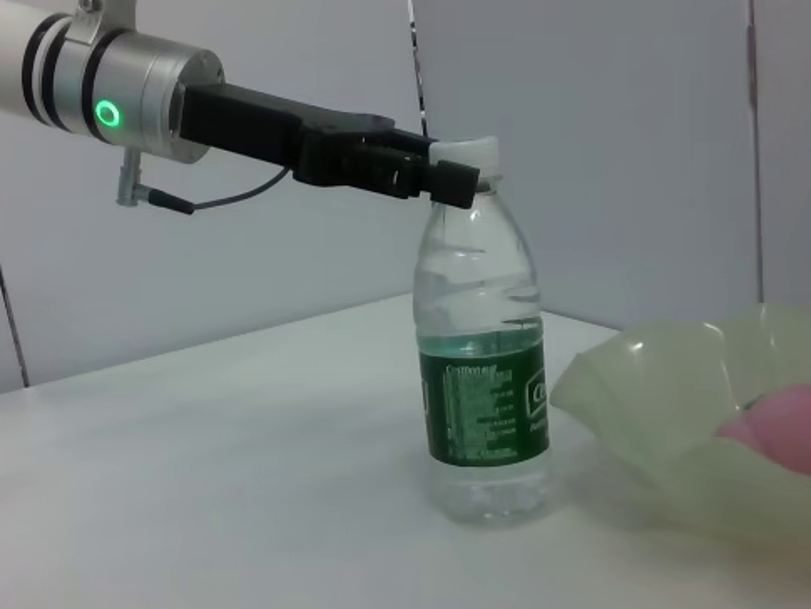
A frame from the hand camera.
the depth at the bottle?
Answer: 45.2 centimeters
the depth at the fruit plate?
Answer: 54.8 centimeters
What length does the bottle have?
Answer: 18.0 centimeters
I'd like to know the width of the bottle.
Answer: 5.7 centimeters
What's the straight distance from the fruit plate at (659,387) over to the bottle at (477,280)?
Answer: 15.4 centimeters
